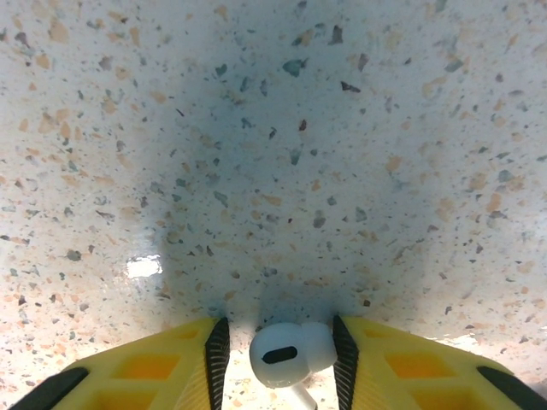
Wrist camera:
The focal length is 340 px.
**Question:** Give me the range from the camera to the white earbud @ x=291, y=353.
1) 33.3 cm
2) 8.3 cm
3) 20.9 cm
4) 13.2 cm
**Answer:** 2

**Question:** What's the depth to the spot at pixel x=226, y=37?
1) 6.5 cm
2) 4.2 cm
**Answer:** 1

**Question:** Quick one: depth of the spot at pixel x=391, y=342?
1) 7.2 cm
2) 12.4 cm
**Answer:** 1

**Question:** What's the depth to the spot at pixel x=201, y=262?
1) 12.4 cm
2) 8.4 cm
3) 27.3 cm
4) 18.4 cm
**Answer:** 2

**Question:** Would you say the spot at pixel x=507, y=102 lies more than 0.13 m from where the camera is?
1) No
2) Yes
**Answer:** 1

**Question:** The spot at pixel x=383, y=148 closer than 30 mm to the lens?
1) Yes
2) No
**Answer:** 2

